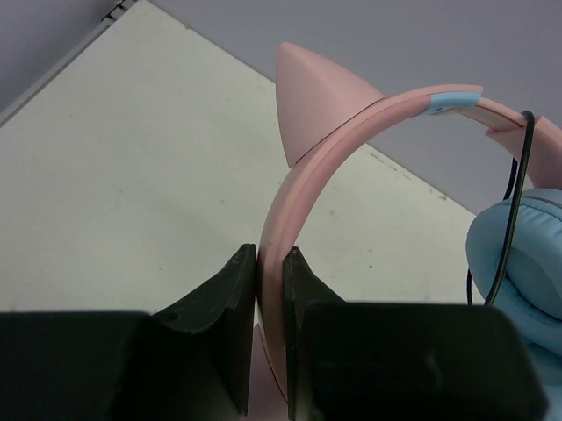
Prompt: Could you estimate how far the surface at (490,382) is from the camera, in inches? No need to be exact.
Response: about 1 inch

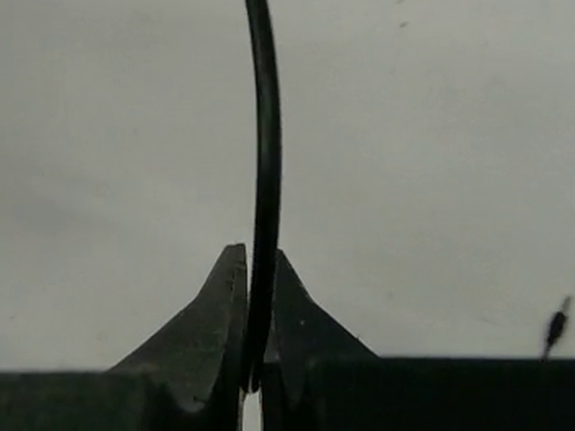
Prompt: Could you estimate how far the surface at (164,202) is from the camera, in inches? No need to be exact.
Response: about 21 inches

